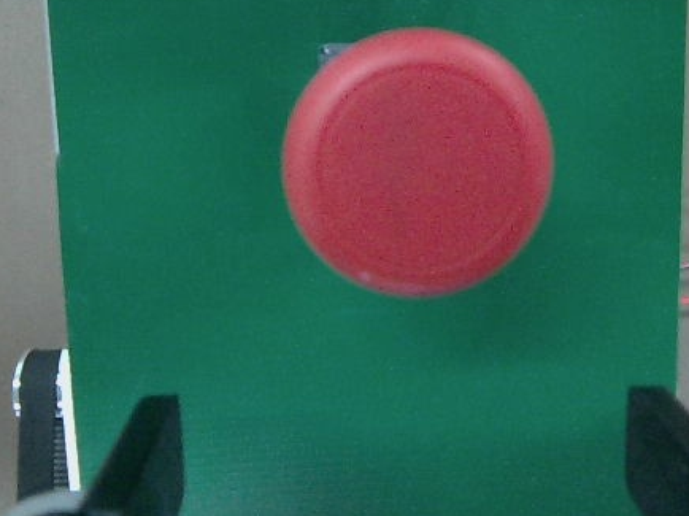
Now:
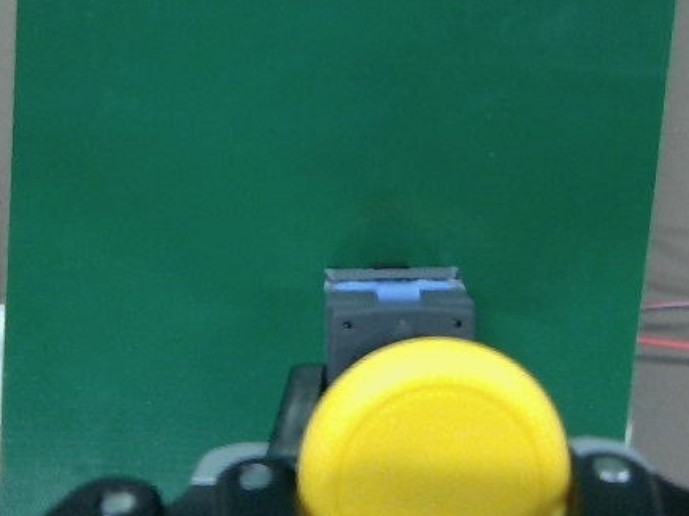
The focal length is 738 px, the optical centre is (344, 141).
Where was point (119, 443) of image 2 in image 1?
[199, 468]
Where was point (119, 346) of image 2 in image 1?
[188, 377]
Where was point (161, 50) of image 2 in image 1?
[196, 87]
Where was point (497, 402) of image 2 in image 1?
moved
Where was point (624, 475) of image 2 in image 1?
on the gripper
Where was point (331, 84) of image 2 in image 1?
hidden
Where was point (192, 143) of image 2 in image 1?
[238, 175]
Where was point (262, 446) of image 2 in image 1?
on the gripper
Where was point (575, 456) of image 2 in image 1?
on the gripper
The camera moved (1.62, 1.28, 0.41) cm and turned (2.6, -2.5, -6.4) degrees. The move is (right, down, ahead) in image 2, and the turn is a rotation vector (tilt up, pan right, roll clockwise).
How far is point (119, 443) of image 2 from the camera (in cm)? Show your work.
In image 1: (199, 468)
Lens distortion: small
With the camera's turn undone = (199, 468) rotated by (-2.6, 2.5, 6.4) degrees = (192, 489)
Parallax in x = 192 - 119 = 73 px
Pixels from centre = 192 - 344 = -152 px
Depth = (focal length * move right - pixels from centre * move ahead) / parallax = (738 * 1.62 - (-152) * 0.41) / 73 = (1195.56 - (-62.32)) / 73 = 1257.88 / 73 = 17.2 cm
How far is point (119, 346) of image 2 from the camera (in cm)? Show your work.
In image 1: (188, 377)
Lens distortion: small
With the camera's turn undone = (188, 377) rotated by (-2.6, 2.5, 6.4) degrees = (192, 395)
Parallax in x = 192 - 119 = 73 px
Pixels from centre = 192 - 344 = -152 px
Depth = (focal length * move right - pixels from centre * move ahead) / parallax = (738 * 1.62 - (-152) * 0.41) / 73 = (1195.56 - (-62.32)) / 73 = 1257.88 / 73 = 17.2 cm
